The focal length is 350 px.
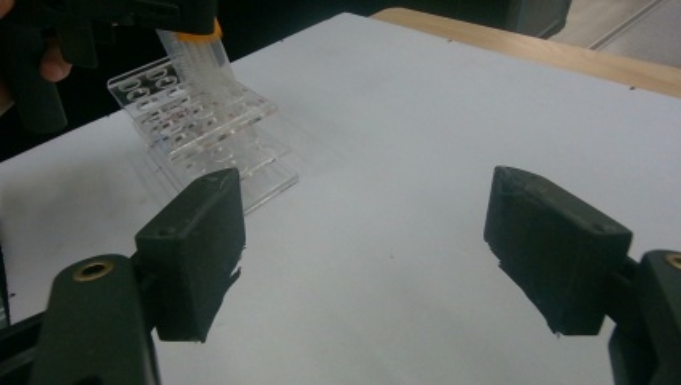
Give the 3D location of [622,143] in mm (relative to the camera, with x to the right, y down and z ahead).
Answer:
(219, -38, 269)

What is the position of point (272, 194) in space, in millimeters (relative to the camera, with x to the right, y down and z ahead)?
(-54, 2, 277)

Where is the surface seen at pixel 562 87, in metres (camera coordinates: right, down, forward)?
(0.213, -0.100, 0.331)

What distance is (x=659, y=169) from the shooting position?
0.246m

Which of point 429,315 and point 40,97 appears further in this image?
point 40,97

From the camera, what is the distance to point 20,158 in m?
0.364

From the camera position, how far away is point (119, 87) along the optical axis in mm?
295

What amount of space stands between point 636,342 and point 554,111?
0.966 ft

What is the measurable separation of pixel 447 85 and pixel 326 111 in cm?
12.7

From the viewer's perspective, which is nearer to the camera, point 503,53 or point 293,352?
point 293,352

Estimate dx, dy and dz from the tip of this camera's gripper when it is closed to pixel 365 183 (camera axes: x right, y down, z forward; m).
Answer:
(0.011, -0.013, 0.163)

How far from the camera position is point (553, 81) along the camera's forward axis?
0.340 metres

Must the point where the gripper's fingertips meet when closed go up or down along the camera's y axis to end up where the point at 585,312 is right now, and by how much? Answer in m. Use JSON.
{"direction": "down", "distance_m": 0.019}

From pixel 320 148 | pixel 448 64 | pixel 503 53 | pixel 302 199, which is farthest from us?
pixel 503 53

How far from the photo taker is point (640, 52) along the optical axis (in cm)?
165.5

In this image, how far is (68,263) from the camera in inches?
10.05

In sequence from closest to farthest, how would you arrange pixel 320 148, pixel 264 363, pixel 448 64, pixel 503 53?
1. pixel 264 363
2. pixel 320 148
3. pixel 448 64
4. pixel 503 53

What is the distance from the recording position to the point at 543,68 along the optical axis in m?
0.360

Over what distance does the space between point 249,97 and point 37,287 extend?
20.1cm

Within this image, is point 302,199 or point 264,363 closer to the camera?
point 264,363

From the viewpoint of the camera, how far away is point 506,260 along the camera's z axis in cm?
9.4

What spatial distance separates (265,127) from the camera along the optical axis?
35.0cm

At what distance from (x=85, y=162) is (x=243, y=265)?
23.0 centimetres

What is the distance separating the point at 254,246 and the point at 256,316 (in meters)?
0.054

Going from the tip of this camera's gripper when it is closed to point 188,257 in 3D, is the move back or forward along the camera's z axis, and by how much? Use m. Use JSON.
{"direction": "back", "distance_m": 0.043}

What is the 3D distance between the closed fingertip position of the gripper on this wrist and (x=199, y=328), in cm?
5.9

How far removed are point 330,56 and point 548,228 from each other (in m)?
0.413
